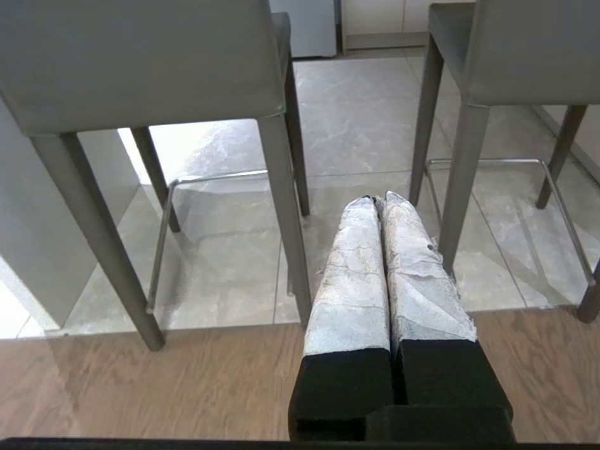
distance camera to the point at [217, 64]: 547 millimeters
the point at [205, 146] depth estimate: 1583 millimeters
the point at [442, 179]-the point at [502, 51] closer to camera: The point at [502, 51]
